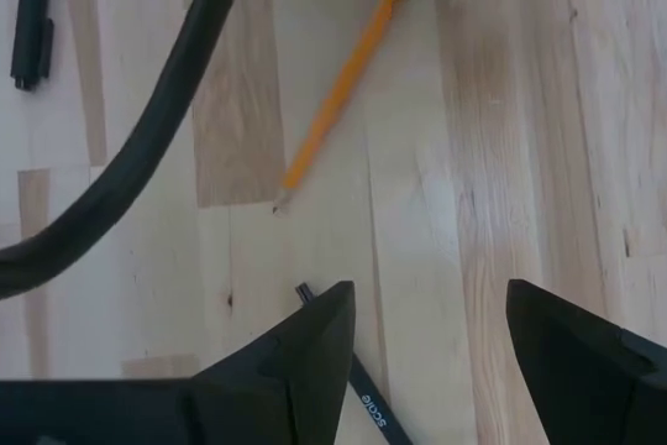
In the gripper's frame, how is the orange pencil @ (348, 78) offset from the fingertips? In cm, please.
Left: 3.5cm, up: 5.4cm, forward: 13.0cm
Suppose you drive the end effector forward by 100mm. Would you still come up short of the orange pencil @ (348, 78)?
Yes
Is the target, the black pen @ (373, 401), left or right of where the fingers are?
Left
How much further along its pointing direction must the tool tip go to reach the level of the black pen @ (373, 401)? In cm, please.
Around 5.9cm
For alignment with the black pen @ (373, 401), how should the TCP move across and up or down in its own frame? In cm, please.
Left: 2.1cm, down: 9.6cm
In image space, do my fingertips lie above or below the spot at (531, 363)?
Above
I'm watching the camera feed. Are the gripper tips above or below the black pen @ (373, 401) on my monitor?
Above
